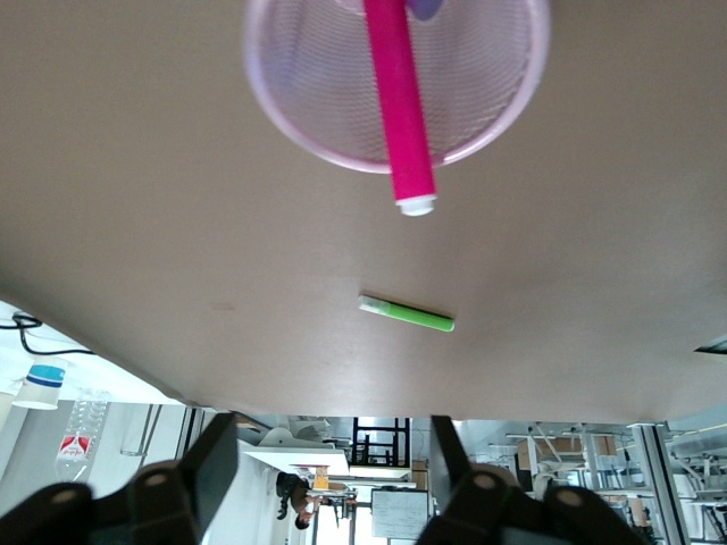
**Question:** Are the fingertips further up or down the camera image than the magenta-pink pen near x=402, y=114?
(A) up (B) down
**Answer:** (B)

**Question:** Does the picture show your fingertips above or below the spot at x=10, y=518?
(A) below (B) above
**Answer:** (B)

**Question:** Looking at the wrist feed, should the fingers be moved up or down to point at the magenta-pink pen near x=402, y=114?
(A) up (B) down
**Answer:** (A)

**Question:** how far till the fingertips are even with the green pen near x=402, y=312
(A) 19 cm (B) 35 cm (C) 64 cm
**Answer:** (B)

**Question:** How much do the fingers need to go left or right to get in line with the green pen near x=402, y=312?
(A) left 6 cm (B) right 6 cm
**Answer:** (B)

